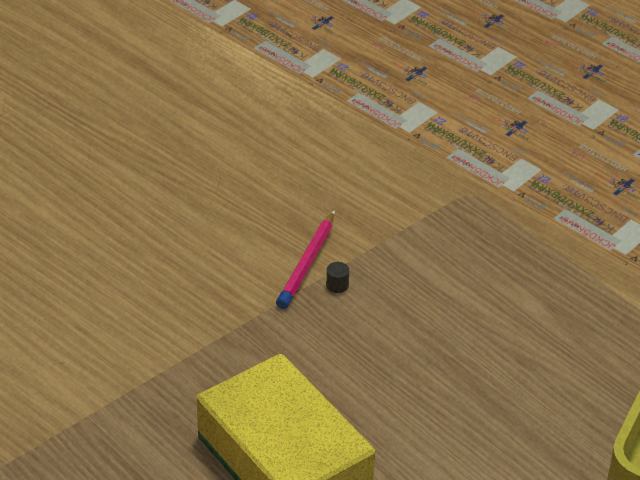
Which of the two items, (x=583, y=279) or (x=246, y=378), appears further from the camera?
(x=583, y=279)

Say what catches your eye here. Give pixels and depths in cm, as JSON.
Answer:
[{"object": "cap", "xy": [337, 277], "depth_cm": 119.7}]

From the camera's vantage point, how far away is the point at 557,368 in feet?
3.804

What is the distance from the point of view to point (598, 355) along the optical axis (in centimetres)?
116.9

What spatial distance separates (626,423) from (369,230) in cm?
25.9

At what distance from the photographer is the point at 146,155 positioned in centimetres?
131.3

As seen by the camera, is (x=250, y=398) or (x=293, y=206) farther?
(x=293, y=206)

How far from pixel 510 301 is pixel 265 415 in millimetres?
218

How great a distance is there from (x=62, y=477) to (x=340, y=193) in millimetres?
319

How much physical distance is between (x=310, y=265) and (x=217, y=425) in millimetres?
183

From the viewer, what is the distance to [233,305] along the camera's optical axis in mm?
1198

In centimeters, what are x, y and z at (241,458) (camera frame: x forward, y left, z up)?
(106.1, 4.7, -13.0)

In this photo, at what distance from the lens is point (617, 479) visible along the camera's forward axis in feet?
3.505

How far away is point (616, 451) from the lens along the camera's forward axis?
41.97 inches

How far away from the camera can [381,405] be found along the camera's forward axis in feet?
3.714

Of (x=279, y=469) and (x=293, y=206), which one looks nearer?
(x=279, y=469)

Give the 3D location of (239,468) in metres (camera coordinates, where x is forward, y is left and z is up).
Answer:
(1.070, 0.048, -0.137)

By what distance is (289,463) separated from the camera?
1.044 metres
